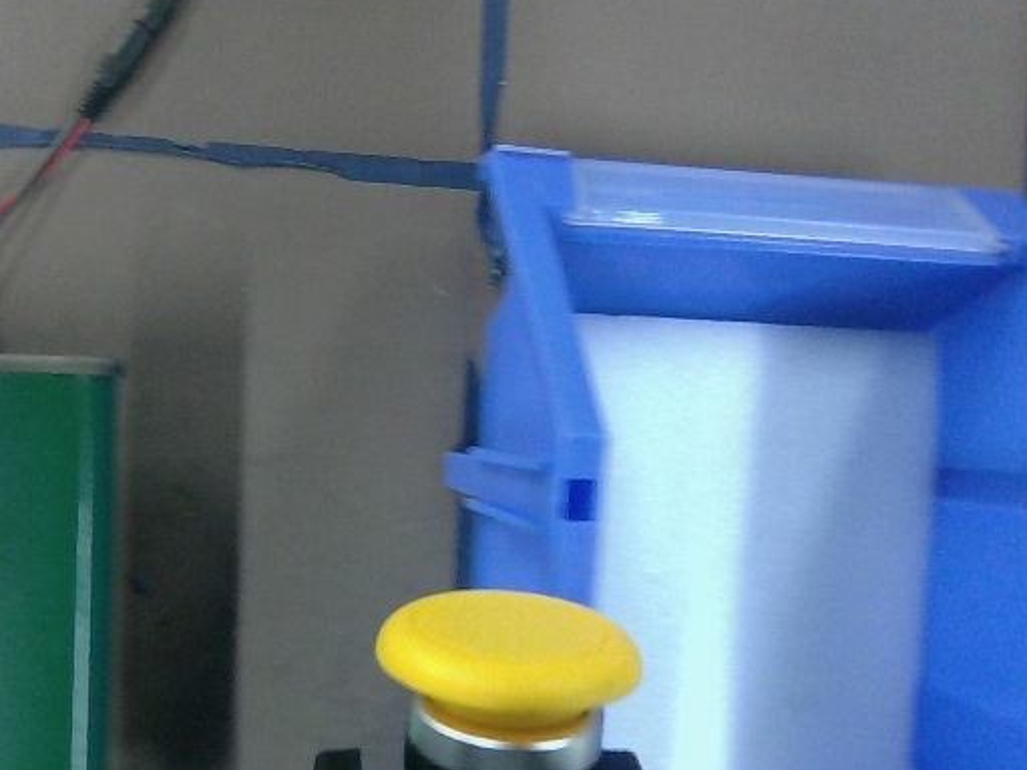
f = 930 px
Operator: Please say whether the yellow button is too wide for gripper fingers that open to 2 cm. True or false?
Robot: True.
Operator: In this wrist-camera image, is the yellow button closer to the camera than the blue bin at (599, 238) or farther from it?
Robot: Closer.
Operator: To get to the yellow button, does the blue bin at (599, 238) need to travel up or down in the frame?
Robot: Down.
